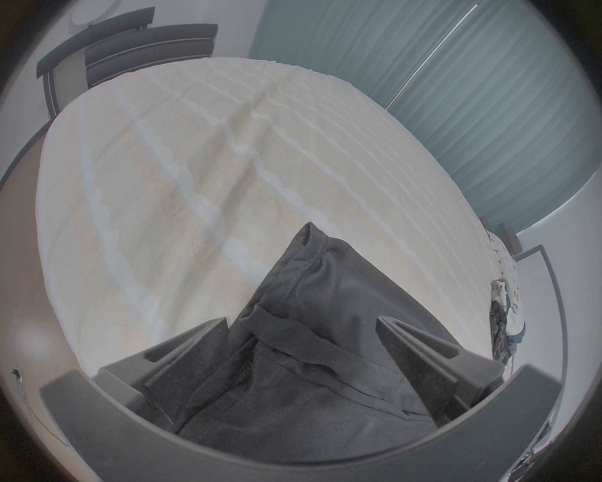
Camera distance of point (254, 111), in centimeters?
Close to 20.1 cm.

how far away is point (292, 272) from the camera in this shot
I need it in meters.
I'd say 0.118 m.

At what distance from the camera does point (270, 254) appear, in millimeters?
It's roughly 126 mm from the lens.

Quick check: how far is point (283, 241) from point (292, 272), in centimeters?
Somewhere around 2.9 cm.

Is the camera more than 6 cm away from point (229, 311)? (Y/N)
Y

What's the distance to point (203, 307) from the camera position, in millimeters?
It's about 90 mm away.

